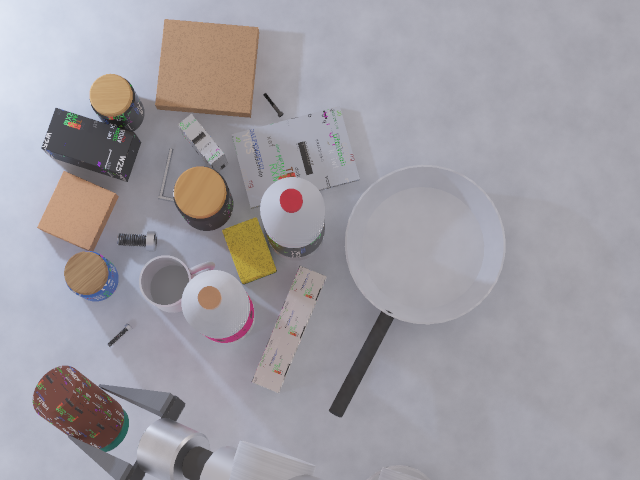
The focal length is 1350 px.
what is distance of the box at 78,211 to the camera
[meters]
2.03m

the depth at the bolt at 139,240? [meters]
2.03m

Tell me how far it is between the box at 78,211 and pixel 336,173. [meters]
0.39m

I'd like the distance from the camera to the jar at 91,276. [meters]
1.95m

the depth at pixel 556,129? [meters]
2.07m

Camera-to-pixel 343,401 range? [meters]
1.95m

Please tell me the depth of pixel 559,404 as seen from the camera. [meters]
2.02m

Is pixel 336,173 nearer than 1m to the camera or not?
no

